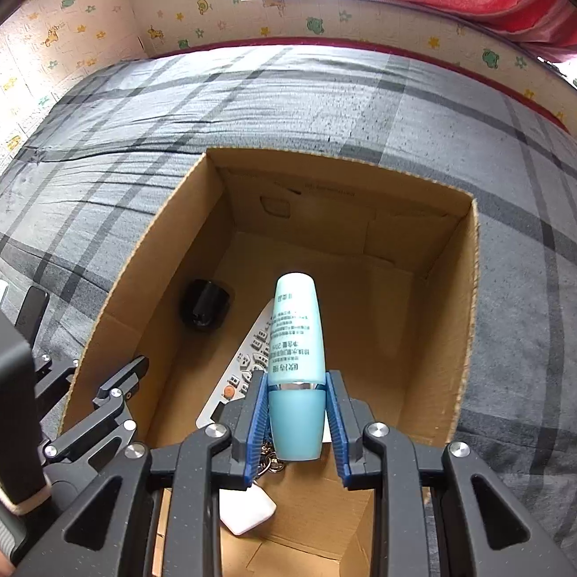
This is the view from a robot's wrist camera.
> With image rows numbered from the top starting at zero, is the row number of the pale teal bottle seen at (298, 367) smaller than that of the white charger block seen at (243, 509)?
yes
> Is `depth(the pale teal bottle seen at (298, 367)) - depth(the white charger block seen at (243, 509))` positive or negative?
negative
